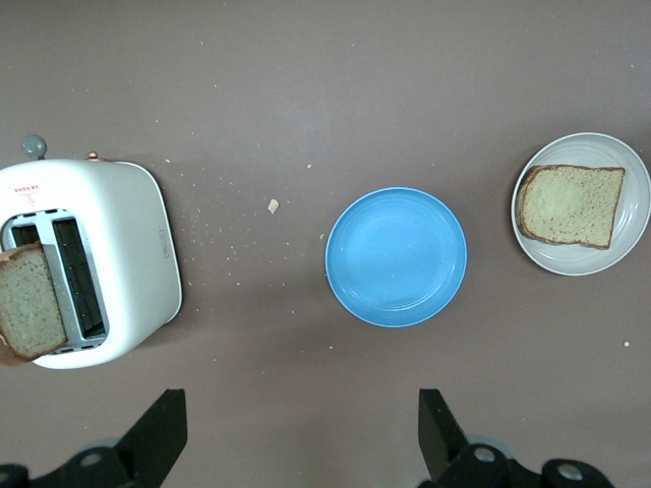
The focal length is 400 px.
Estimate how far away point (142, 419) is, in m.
0.12
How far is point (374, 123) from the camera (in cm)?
54.5
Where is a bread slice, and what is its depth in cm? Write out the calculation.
Location: (566, 205)
Edges: (518, 197), (616, 208)
Span in the image = √((616 − 518)² + (208 − 197)²) = 99 px
True span ≈ 14.1 cm
Depth = focal length × true span ÷ span in the image = 400 × 14.1 ÷ 99 = 57.0 cm
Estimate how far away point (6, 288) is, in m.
0.35
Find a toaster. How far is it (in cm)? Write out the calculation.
Location: (94, 210)
Edges: (67, 160), (114, 357)
Span in the image = √((114 − 67)² + (357 − 160)²) = 203 px
True span ≈ 21.2 cm
Depth = focal length × true span ÷ span in the image = 400 × 21.2 ÷ 203 = 41.8 cm
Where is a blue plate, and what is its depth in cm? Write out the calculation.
Location: (397, 254)
Edges: (326, 257), (466, 257)
Span in the image = 466 − 326 = 140 px
True span ≈ 19.9 cm
Depth = focal length × true span ÷ span in the image = 400 × 19.9 ÷ 140 = 56.9 cm
